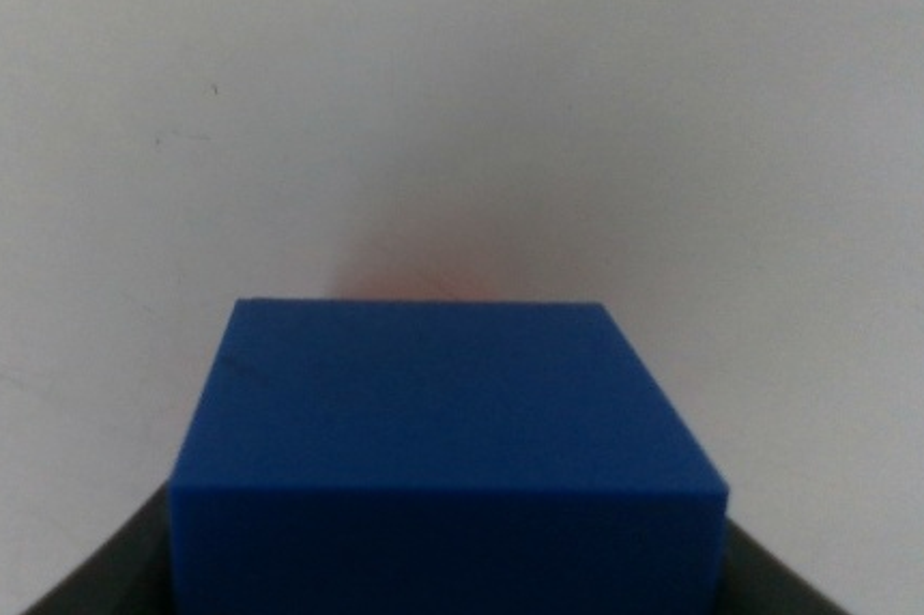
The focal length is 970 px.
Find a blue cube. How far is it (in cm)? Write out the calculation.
Pixel: (441, 480)
Endpoints: (170, 491), (727, 491)
Apparent size = 727 - 170 = 557 px
Actual size ≈ 5.7 cm
Distance = focal length * actual size / apparent size = 970 * 5.7 / 557 = 9.9 cm
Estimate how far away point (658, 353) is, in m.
0.247
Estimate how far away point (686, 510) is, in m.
0.098
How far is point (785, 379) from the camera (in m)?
0.246
